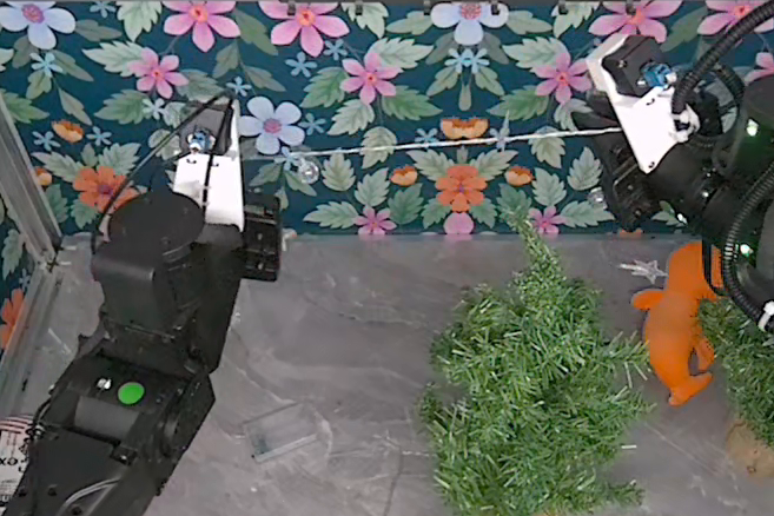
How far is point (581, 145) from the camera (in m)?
1.149
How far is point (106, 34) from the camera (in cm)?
101.5
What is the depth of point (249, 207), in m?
0.624
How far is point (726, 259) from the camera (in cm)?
55.6
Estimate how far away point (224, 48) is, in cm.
103.1
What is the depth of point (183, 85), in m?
1.069
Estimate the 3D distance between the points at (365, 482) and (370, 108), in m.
0.471
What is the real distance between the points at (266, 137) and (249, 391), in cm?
33.4
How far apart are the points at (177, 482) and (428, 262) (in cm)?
46.5
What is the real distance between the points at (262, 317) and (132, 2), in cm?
40.9
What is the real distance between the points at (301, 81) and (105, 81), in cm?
23.7
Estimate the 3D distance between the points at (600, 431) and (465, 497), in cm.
13.5
